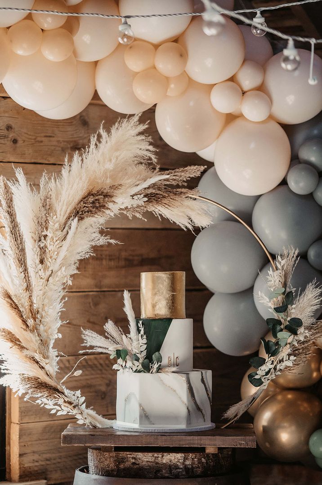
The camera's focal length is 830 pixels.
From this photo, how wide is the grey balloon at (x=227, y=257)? About 0.27 m
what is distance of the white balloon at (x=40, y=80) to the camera About 2.67 m
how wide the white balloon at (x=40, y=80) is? About 0.23 m
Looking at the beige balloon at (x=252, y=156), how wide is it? About 0.27 m
